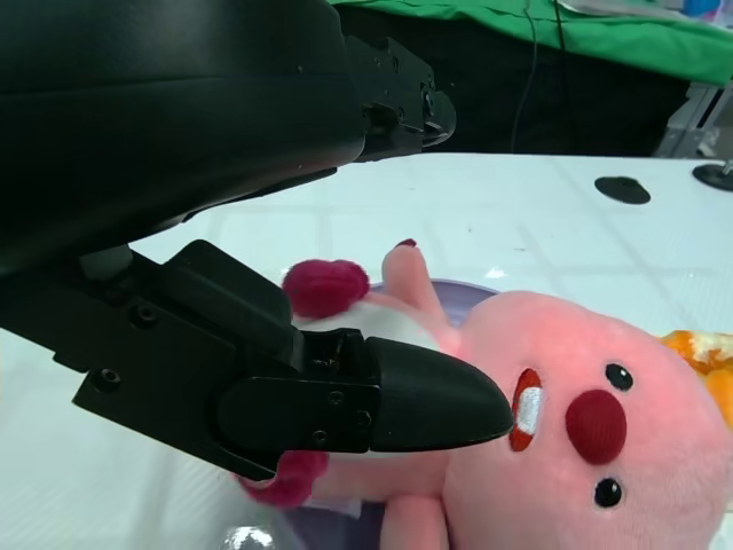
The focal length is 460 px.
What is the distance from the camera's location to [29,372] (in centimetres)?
26.0

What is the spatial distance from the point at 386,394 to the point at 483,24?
74.1cm

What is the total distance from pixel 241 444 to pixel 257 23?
79 millimetres

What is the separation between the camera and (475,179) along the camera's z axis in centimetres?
49.3

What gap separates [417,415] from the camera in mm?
102

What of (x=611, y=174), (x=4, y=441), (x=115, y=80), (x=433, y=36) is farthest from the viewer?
(x=433, y=36)

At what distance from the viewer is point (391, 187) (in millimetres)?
464

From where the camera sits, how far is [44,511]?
0.208 metres

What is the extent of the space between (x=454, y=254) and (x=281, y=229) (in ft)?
0.490

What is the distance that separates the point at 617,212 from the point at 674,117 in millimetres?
482

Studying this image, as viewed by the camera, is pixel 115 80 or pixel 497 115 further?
pixel 497 115

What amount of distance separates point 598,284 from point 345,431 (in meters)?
0.335

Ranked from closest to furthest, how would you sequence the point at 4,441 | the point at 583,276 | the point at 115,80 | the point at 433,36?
the point at 115,80 → the point at 4,441 → the point at 583,276 → the point at 433,36

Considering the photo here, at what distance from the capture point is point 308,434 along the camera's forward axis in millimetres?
100

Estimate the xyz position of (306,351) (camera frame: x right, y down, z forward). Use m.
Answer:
(-0.016, 0.018, 0.108)

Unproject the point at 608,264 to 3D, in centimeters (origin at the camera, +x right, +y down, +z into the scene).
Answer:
(20.7, -1.0, 39.7)

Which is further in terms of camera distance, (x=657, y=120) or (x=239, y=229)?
(x=657, y=120)

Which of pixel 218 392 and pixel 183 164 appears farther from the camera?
pixel 218 392

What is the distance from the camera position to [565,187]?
0.498 meters

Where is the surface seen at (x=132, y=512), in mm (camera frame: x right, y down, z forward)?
(-113, 111, 211)

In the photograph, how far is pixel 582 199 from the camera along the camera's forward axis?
18.92 inches

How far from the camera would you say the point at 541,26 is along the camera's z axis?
2.300 feet

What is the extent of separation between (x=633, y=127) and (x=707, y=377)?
2.248 ft
